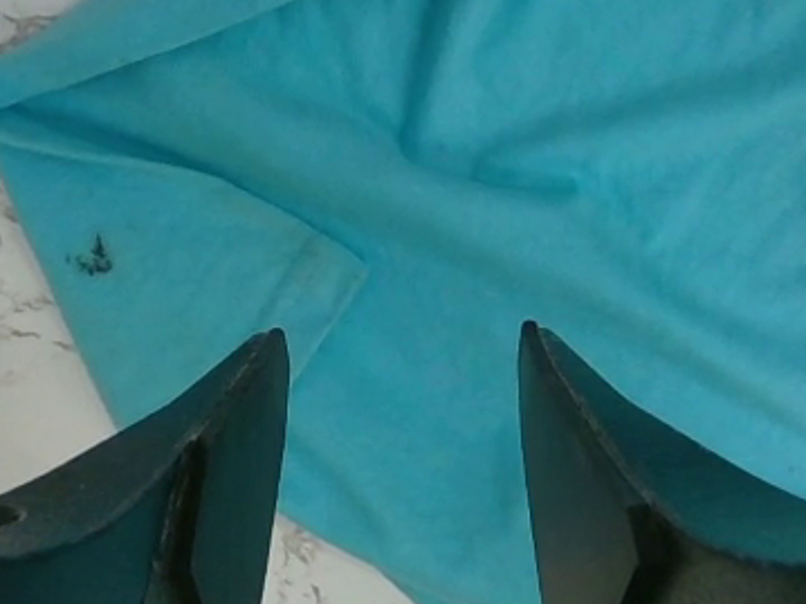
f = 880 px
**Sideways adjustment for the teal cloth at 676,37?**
Right: 8.0 centimeters.

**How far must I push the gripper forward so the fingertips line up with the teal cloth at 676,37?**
Approximately 12.5 centimeters.

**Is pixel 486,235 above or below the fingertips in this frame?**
Above.

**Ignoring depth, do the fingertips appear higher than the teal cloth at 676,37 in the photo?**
No.

